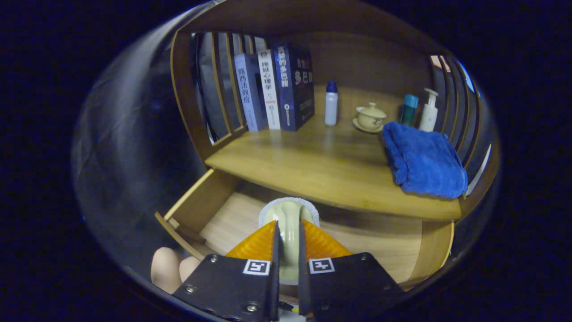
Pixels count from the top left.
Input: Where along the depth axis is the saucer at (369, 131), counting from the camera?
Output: Around 31.8 cm
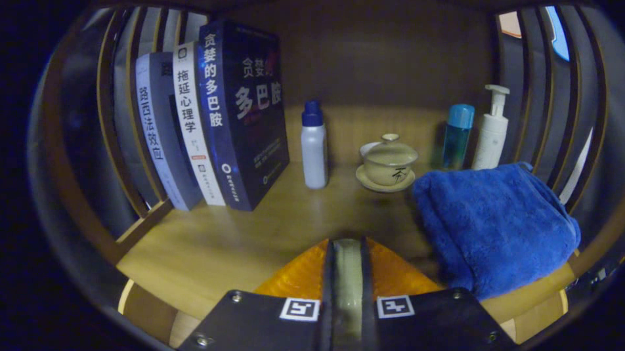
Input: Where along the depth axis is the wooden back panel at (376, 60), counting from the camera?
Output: Around 28.4 cm
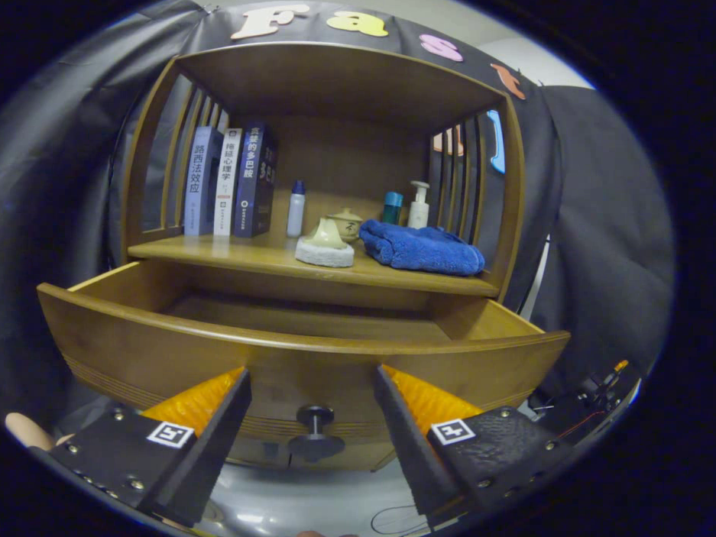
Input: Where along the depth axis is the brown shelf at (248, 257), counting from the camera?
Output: Around 28.3 cm
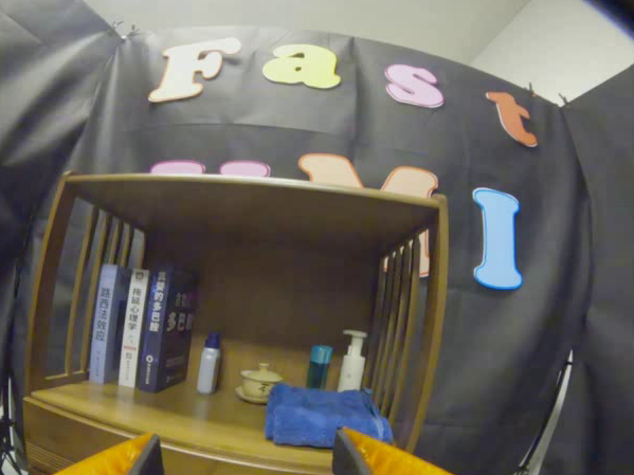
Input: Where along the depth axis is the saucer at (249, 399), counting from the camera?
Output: Around 55.0 cm
